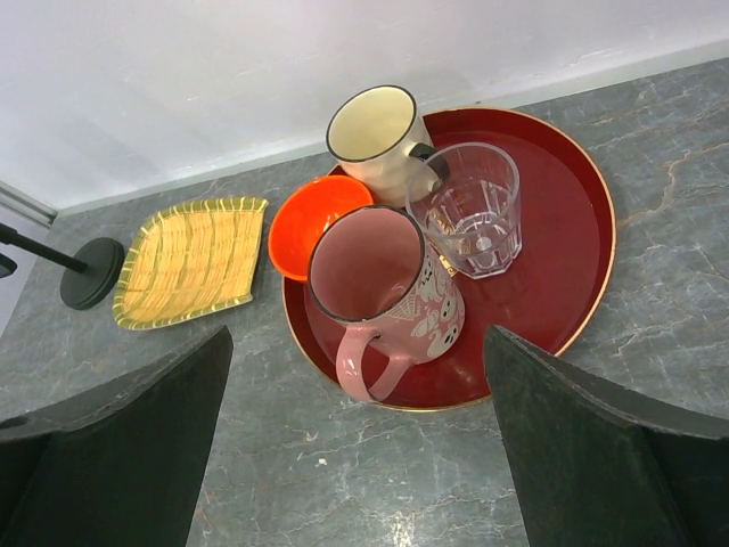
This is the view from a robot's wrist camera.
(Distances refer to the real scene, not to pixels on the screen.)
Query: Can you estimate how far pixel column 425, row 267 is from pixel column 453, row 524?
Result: 189 mm
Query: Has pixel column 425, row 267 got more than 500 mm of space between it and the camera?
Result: no
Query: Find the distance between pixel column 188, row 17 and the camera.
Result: 442 mm
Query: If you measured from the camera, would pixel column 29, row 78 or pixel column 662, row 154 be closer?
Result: pixel column 662, row 154
